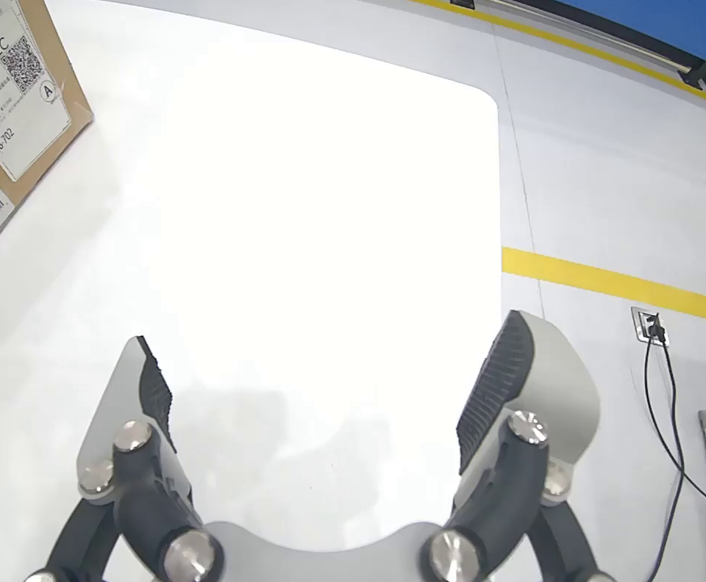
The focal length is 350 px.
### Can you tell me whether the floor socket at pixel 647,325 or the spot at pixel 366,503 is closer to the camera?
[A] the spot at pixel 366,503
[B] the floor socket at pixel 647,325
[A]

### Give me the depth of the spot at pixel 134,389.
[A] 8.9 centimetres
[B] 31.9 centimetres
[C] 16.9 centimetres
[A]

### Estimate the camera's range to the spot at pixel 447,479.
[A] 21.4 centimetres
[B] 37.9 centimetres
[A]

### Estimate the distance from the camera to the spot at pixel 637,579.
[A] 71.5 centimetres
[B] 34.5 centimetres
[A]

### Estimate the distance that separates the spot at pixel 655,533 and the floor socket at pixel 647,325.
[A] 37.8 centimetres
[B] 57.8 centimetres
[B]

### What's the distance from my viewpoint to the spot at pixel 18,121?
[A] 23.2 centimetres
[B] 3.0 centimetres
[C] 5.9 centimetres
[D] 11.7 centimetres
[A]

